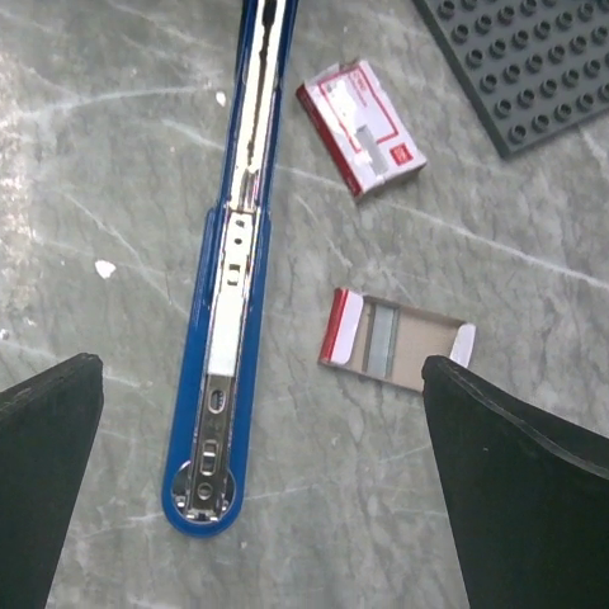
1. Looking at this frame, should the TCP go left to align with the box seen at (354,117)?
a. No
b. Yes
a
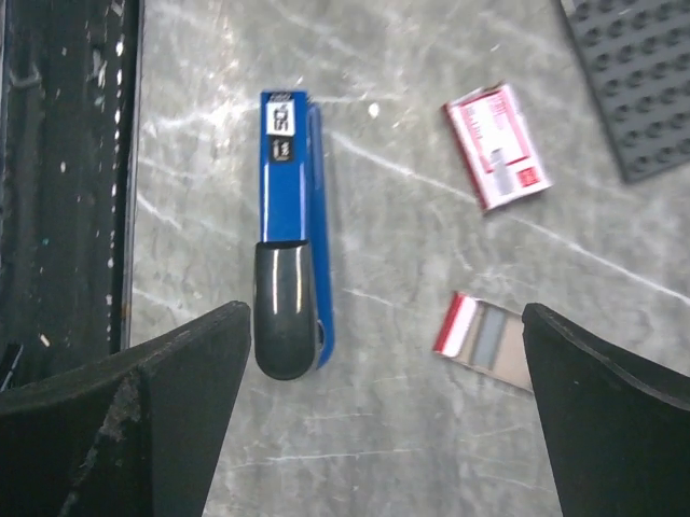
2. Looking at this frame, should the TCP go left to align with the blue stapler seen at (293,296)?
a. Yes
b. No
a
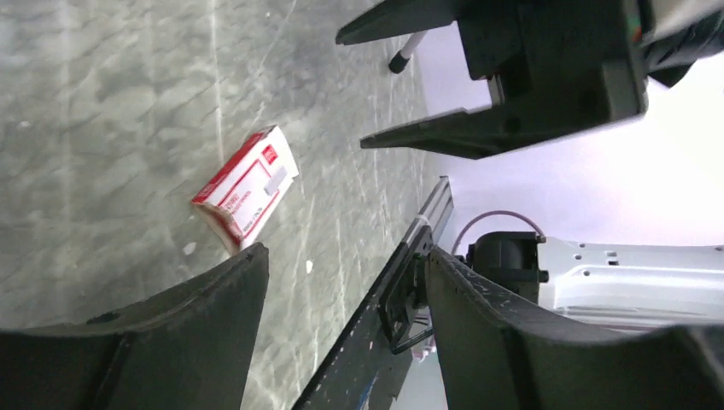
3. Looking at this frame, should the TCP go left to align with the tripod leg seen at (398,63)?
a. Yes
b. No
b
